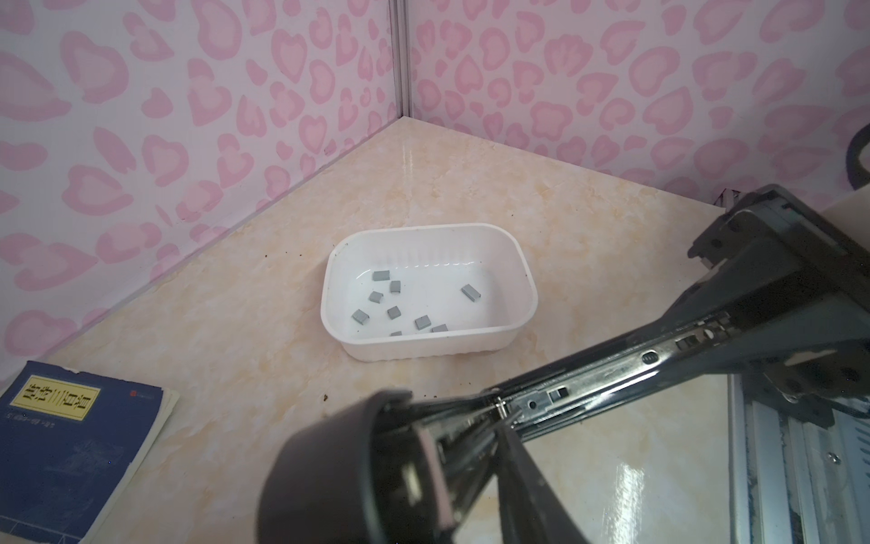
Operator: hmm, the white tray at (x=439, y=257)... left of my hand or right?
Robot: Right.
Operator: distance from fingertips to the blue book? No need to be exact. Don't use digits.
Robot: Forty-three centimetres.
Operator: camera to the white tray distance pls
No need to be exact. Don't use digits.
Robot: Forty-five centimetres.
